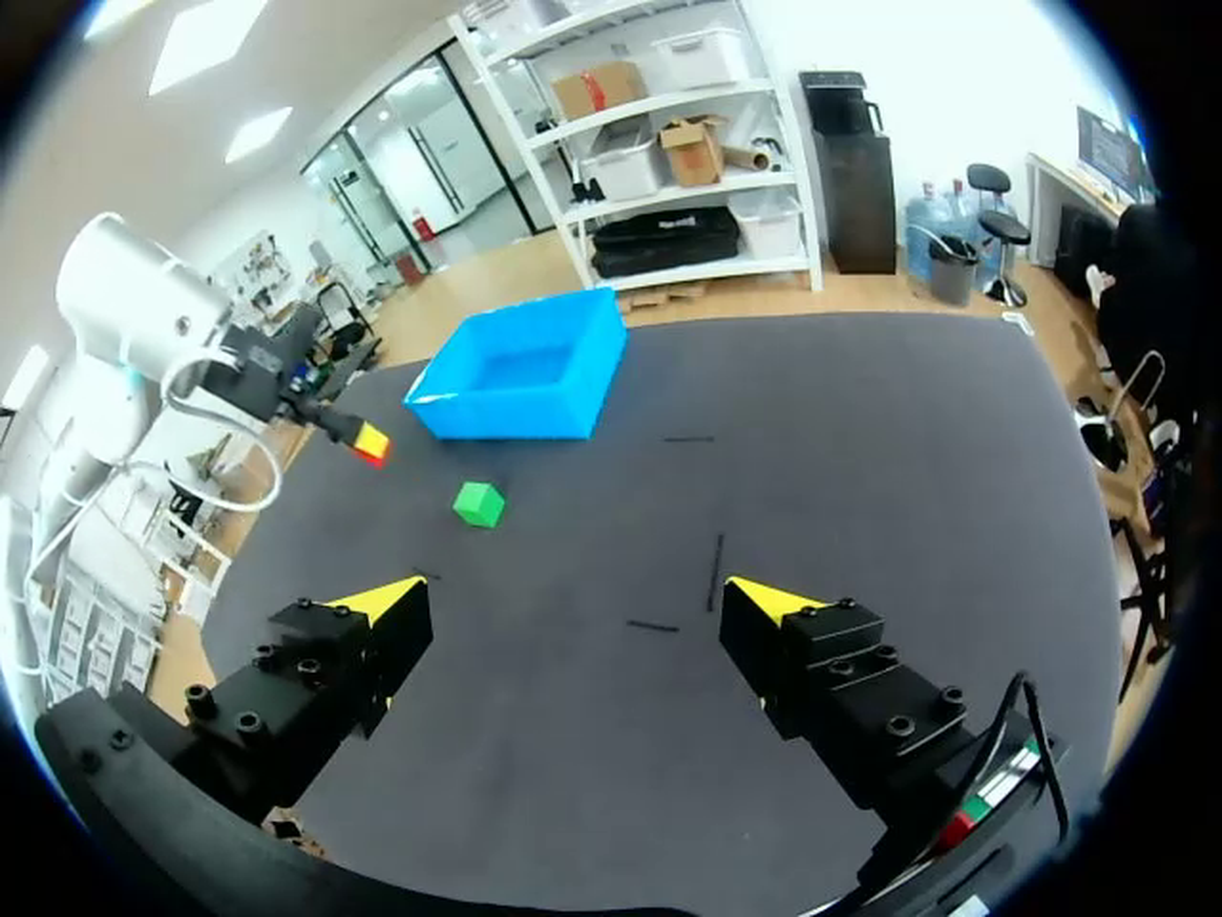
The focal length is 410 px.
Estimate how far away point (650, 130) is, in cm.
133.3
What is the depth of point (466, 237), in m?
3.719
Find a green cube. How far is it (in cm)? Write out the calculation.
Pixel: (480, 501)
Endpoints: (458, 493), (501, 514)
Size in pixels = √((501 − 458)² + (514 − 493)²) = 48 px
Physical size ≈ 4.5 cm
Distance from the camera = focal length × physical size / size in pixels = 410 × 4.5 / 48 = 38.4 cm
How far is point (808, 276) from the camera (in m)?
1.613
